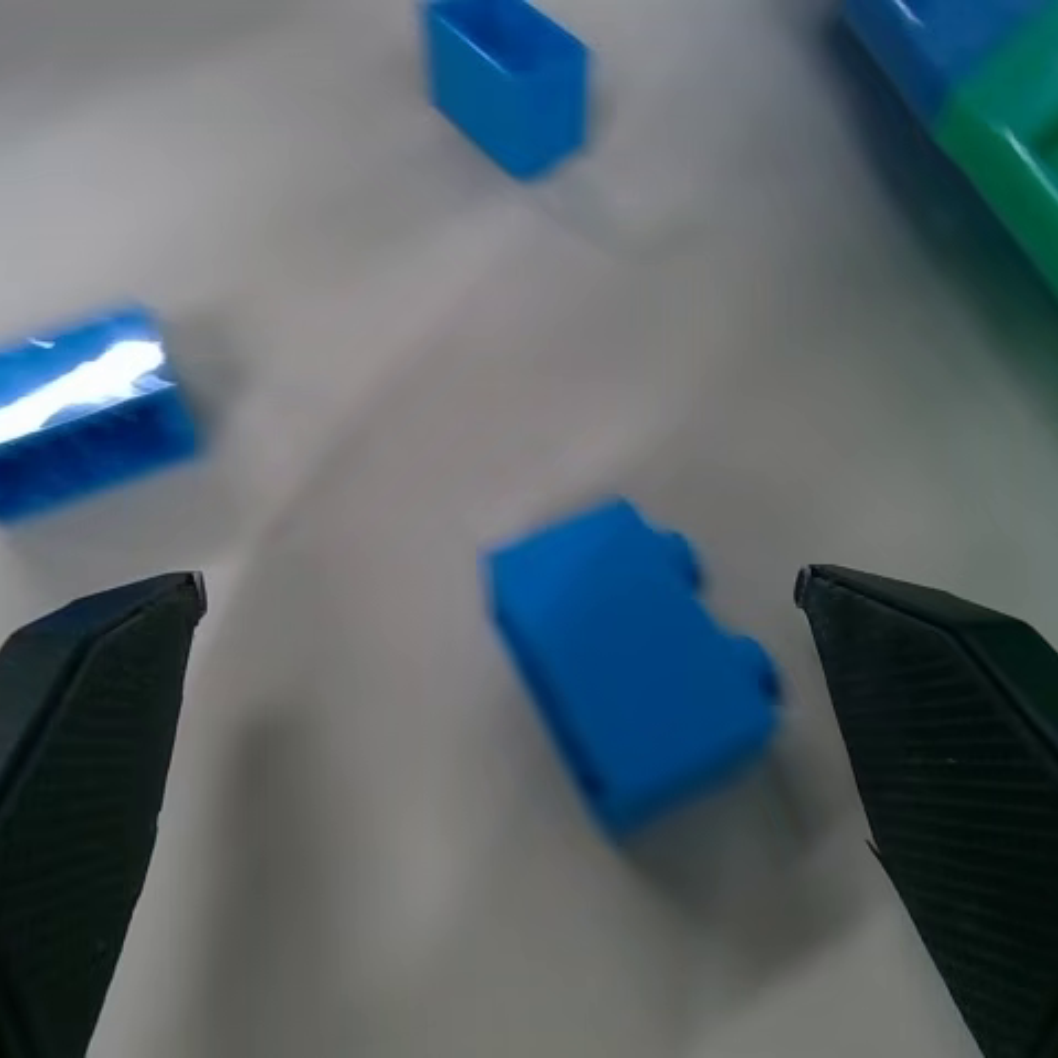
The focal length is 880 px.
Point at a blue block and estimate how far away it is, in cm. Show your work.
Pixel: (67, 413)
Edge pixels: (27, 337), (82, 495)
Apparent span = √((82 - 27)² + (495 - 337)²) = 167 px
Actual span ≈ 2.4 cm
Depth = focal length · actual span / apparent span = 880 · 2.4 / 167 = 12.6 cm
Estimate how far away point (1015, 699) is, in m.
0.066
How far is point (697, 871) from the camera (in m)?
0.099
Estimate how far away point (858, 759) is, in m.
0.089
